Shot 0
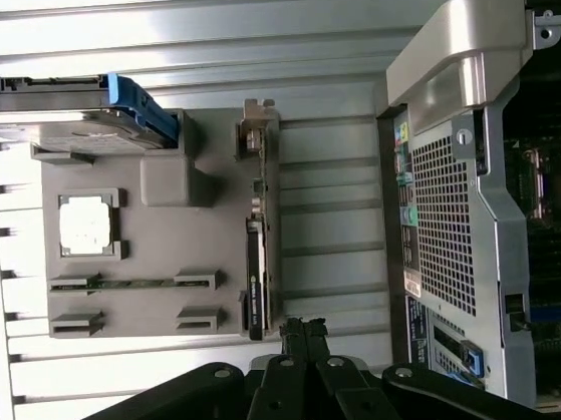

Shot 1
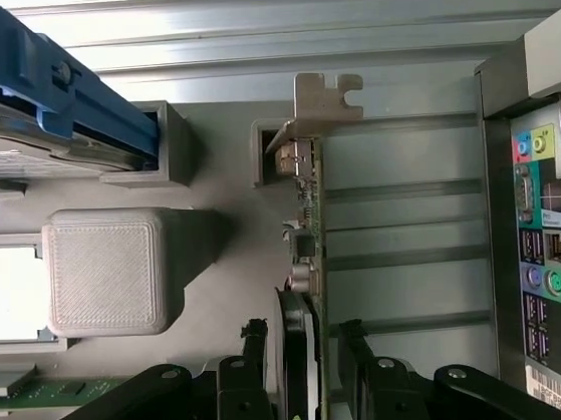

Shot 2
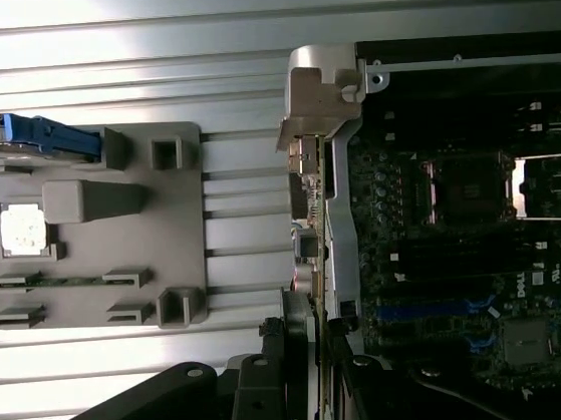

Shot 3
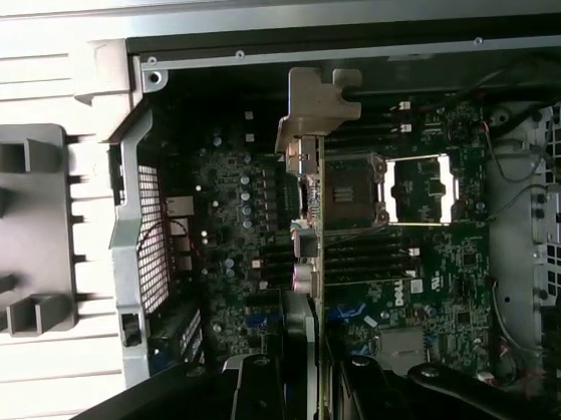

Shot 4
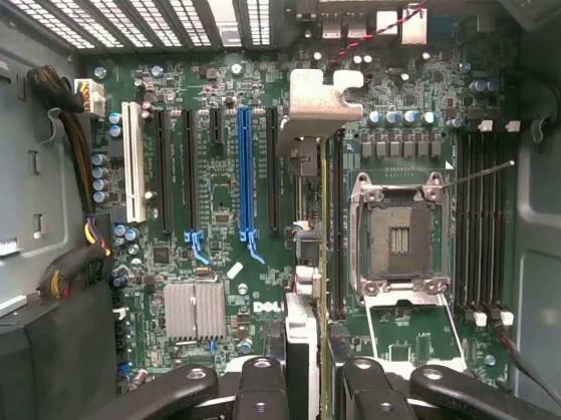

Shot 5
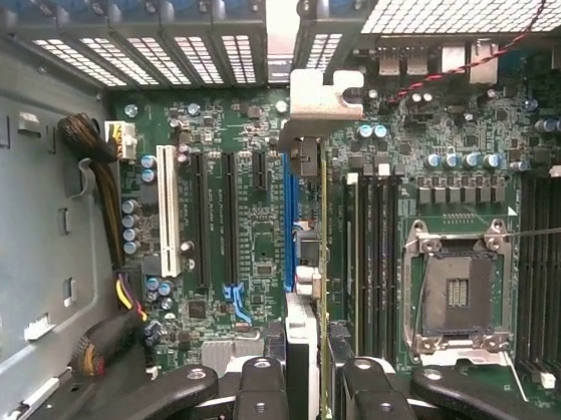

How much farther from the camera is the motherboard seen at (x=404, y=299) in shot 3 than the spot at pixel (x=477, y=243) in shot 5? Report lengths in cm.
11.5
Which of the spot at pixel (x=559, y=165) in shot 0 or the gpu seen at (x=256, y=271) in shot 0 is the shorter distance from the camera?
gpu seen at (x=256, y=271) in shot 0
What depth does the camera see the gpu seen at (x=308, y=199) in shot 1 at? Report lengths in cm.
16.2
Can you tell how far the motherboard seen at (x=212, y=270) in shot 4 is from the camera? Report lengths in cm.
30.2
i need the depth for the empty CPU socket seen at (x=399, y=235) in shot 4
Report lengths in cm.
30.1
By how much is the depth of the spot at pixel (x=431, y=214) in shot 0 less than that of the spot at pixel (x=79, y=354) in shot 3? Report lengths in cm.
11.4
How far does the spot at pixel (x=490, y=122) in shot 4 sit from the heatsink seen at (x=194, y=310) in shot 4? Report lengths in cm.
25.7
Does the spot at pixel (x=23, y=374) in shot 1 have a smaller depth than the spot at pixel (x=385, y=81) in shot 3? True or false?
True.
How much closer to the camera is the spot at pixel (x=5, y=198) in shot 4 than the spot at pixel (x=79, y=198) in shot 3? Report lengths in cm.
18.3
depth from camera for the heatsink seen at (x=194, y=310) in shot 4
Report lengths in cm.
29.8
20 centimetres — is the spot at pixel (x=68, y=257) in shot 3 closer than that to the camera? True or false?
False.
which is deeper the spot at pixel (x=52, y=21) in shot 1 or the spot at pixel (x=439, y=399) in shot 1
spot at pixel (x=52, y=21) in shot 1
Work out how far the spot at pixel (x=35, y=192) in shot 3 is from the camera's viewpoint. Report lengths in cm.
38.8
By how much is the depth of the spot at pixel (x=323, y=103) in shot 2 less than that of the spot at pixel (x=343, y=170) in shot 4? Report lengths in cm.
16.2
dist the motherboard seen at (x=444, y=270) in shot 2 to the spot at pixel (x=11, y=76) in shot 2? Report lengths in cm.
48.2
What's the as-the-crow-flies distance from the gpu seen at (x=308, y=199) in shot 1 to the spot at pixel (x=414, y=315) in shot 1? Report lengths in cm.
11.9
